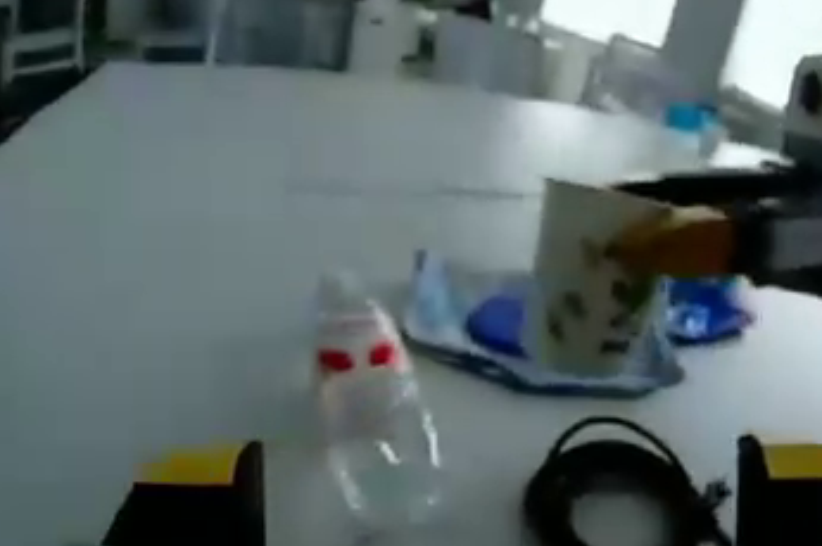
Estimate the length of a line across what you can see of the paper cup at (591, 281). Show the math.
Actual size ~ 5.6 cm
Endpoints: (532, 272), (659, 292)
Apparent size = sqrt((659 - 532)**2 + (292 - 272)**2) = 129 px
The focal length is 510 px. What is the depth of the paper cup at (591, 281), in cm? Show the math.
Depth = focal length * actual size / apparent size = 510 * 5.6 / 129 = 22.1 cm
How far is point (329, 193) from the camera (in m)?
0.532
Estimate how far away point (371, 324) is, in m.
0.276
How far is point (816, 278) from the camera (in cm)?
22.1
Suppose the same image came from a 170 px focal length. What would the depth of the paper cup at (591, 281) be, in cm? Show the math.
Depth = focal length * actual size / apparent size = 170 * 5.6 / 129 = 7.4 cm
